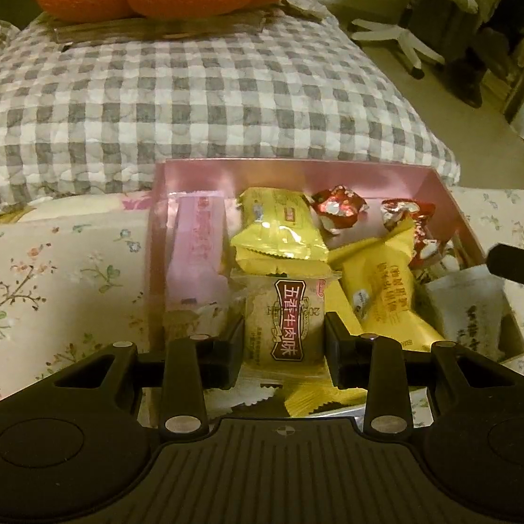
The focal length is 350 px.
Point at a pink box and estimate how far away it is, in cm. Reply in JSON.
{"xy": [376, 181], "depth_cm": 31.4}
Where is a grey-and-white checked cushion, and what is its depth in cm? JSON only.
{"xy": [83, 119], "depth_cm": 24.1}
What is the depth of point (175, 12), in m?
0.285
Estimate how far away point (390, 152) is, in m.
0.337
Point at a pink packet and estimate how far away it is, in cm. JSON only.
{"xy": [196, 285], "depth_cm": 21.2}
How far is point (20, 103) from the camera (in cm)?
22.3
